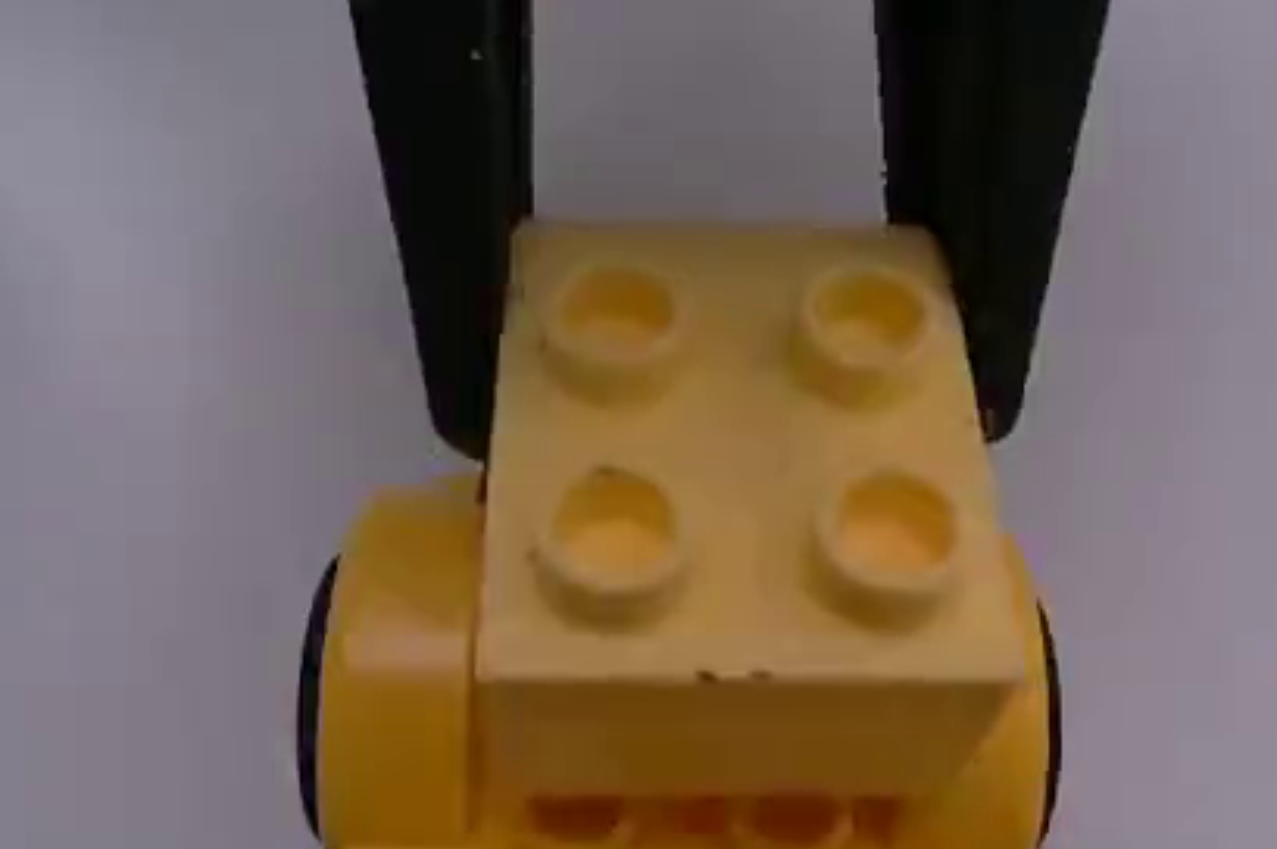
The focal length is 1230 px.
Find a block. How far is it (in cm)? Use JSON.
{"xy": [747, 594], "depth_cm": 7.7}
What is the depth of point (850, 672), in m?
0.074
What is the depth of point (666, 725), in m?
0.079
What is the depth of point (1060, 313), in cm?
17.7
